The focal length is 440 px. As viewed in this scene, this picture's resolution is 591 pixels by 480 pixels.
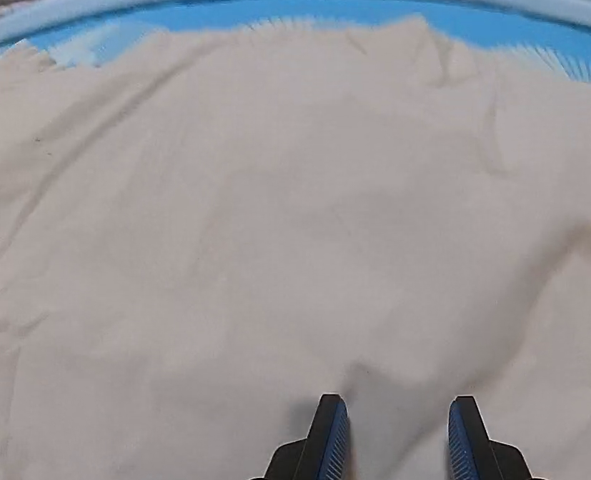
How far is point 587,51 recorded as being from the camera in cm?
45.4

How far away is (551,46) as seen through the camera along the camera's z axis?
17.71 inches

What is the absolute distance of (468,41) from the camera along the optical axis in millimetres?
442

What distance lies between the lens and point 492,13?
52.3 centimetres

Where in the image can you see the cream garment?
(249,251)

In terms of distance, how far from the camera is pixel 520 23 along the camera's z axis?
1.648ft
